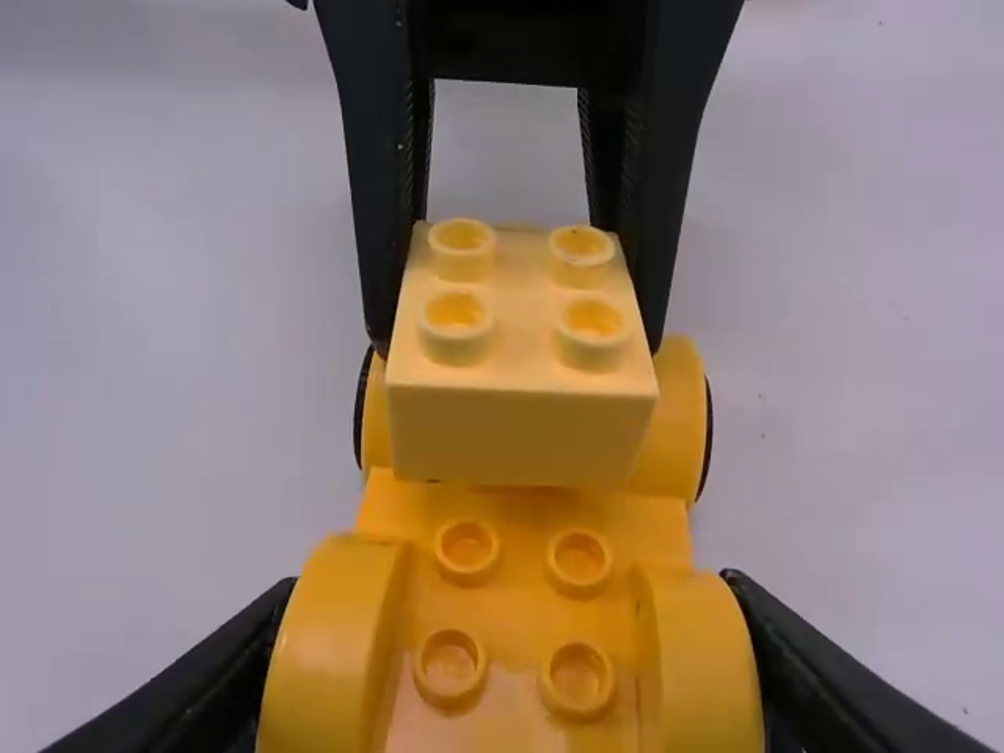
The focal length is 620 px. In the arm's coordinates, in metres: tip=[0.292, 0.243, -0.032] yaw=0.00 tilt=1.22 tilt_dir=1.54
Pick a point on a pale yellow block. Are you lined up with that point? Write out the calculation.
Pale yellow block: pixel (523, 425)
Going straight down, the gripper lands at: (508, 609)
Offset right in the image ≈ 0.000 m
Offset up in the image ≈ 0.011 m
Image right, in the arm's axes = (cos(yaw), sin(yaw)) = (cos(0.00), sin(0.00)) = (1.000, 0.000)
Image up, in the arm's axes = (-sin(yaw), cos(yaw)) = (0.000, 1.000)
Move = offset right × image right + offset up × image up = 0.000 × (1.000, 0.000) + 0.011 × (0.000, 1.000) = (0.000, 0.011) m
New position = tip + move = (0.292, 0.243) + (0.000, 0.011) = (0.292, 0.254) m
Distance to move = √(0.000² + 0.011²) = 0.011 m
Lined up (within 0.02 m)? 0.011 < 0.02, so yes
